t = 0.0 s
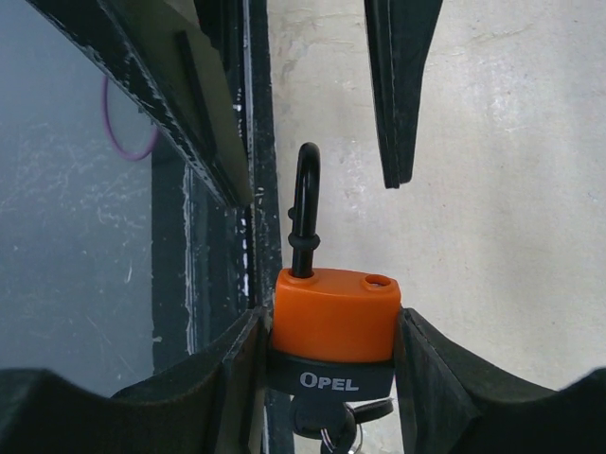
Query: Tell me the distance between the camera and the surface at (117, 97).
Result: Approx. 47.4 cm.
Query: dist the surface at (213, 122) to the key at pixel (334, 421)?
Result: Approx. 11.4 cm.
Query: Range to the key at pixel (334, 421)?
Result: Approx. 15.3 cm.
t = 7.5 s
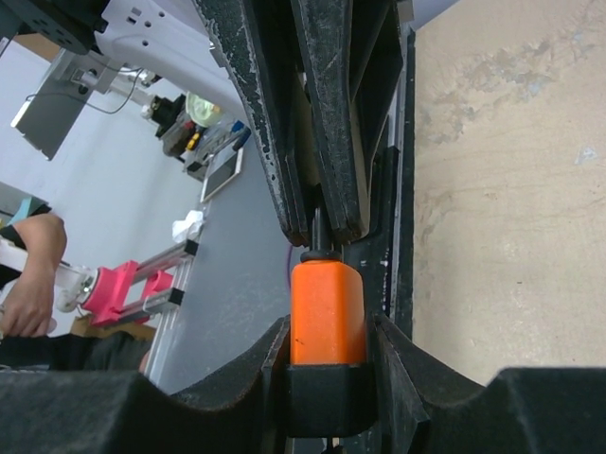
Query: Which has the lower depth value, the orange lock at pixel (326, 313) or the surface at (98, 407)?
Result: The surface at (98, 407).
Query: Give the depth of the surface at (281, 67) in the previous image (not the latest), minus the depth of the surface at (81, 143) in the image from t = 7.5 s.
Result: -245.9 cm.
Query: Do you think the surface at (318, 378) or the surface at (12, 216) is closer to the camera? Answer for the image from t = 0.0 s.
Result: The surface at (318, 378).
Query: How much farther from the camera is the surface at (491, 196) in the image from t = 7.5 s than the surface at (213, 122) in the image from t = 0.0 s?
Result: 27.3 cm.
